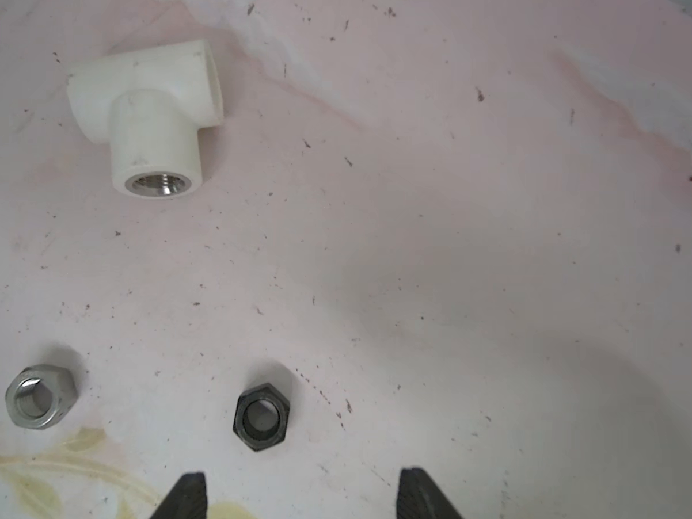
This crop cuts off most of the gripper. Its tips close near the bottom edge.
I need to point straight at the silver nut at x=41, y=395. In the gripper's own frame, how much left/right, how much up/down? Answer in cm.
left 12 cm and down 4 cm
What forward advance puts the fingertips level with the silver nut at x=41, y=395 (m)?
approximately 0.08 m
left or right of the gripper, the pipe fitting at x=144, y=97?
left
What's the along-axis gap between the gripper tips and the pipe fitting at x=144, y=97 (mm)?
approximately 126 mm
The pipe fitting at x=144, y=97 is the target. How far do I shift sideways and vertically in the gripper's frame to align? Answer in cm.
left 7 cm and up 8 cm
